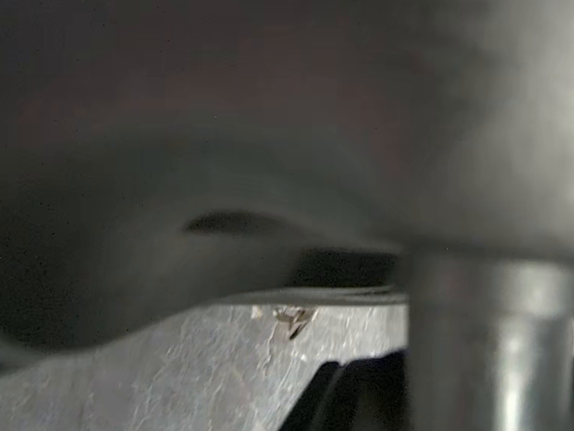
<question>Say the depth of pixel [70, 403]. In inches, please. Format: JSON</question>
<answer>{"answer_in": 11.3}</answer>
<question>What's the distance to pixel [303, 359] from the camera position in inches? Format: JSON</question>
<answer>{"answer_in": 10.1}</answer>
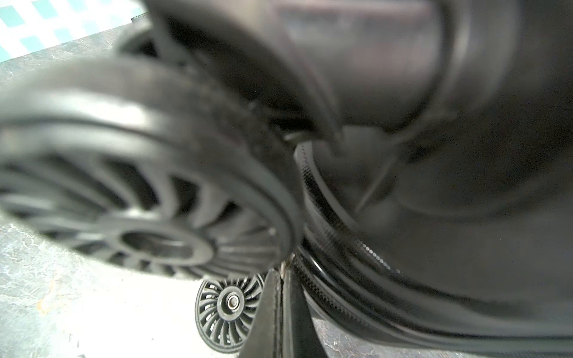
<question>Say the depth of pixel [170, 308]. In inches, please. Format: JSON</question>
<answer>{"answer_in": 6.8}</answer>
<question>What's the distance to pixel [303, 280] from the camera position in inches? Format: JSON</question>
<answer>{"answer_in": 4.5}</answer>
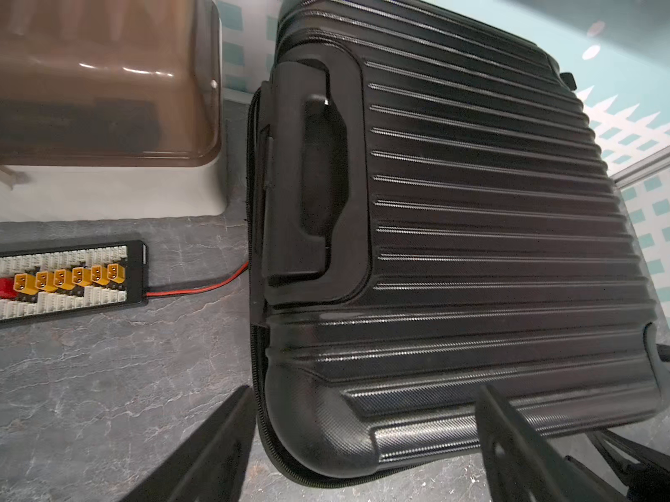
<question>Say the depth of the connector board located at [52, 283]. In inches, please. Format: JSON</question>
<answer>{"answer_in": 11.9}</answer>
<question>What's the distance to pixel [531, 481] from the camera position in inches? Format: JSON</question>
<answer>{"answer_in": 2.3}</answer>
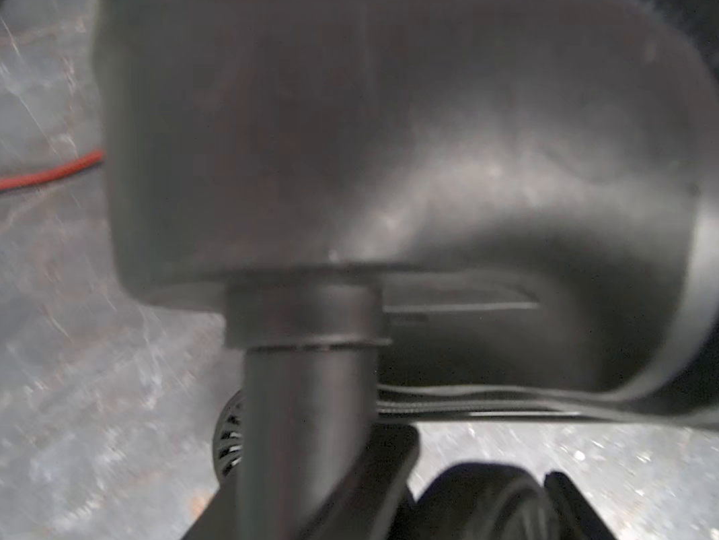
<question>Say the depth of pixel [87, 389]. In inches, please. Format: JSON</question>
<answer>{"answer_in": 9.4}</answer>
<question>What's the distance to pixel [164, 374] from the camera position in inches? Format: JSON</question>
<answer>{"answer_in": 9.5}</answer>
